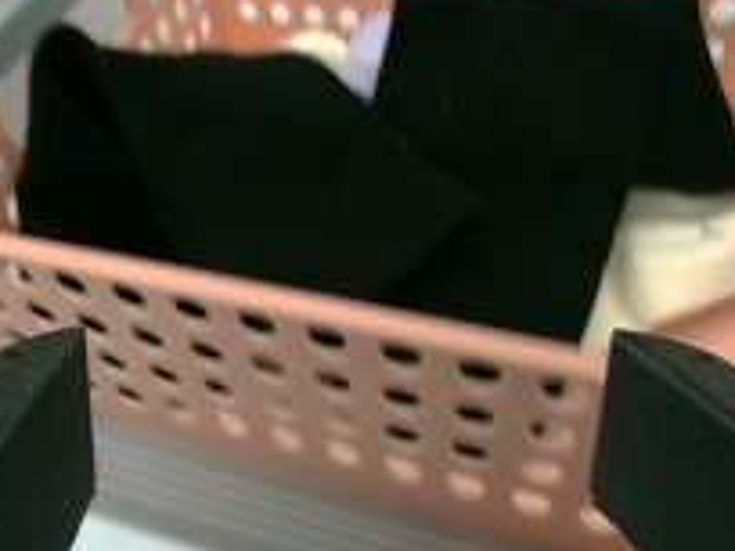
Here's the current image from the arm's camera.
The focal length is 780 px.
real distance the cream sock at (697, 250) to the point at (556, 286) = 4.5 centimeters.
the cream sock at (697, 250) distance from lens = 23.8 centimeters.
viewer distance to the point at (23, 135) = 23.2 centimeters.
spatial distance the point at (23, 135) to the point at (210, 19) = 12.5 centimeters.
the point at (495, 261) camera depth = 22.7 centimeters.
camera distance the point at (210, 19) minus the point at (315, 48) = 5.3 centimeters.
the point at (556, 286) z-depth = 22.5 centimeters.
